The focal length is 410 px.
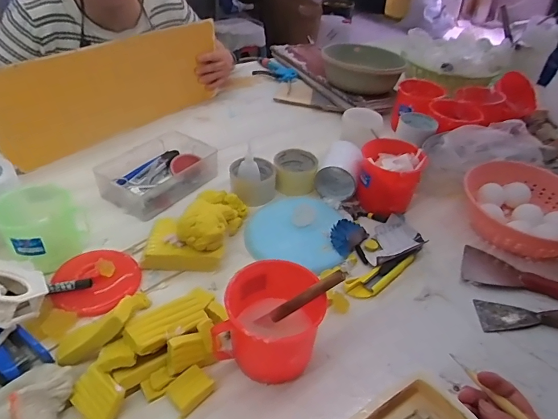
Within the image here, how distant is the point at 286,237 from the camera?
0.715 meters

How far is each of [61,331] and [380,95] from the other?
1001mm

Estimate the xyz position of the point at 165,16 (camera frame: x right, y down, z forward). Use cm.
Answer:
(-30.3, -51.8, 111.3)

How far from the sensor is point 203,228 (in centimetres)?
61.0

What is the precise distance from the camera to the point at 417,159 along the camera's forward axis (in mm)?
785

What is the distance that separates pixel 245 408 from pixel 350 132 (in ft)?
1.910

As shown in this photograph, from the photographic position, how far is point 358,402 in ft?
1.626

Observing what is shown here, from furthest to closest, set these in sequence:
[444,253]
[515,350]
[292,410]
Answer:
[444,253] > [515,350] > [292,410]

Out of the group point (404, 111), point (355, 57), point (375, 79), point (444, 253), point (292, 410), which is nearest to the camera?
point (292, 410)

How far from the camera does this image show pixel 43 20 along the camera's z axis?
96.2 cm

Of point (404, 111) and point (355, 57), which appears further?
point (355, 57)

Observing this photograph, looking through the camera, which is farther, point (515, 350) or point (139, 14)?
point (139, 14)

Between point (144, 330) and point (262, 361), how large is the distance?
148 millimetres

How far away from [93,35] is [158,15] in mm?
182

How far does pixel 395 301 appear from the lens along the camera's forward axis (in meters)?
0.613

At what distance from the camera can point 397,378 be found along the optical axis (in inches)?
20.37

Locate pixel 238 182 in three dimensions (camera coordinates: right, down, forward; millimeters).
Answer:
(-77, -51, 778)

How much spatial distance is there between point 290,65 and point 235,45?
61.92 inches

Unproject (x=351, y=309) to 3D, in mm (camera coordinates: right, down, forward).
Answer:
(109, 151, 603)

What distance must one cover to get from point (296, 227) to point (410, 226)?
0.211 metres

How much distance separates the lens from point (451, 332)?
575 millimetres

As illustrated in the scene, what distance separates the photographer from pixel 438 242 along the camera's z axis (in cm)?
71.0

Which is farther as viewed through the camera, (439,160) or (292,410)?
(439,160)
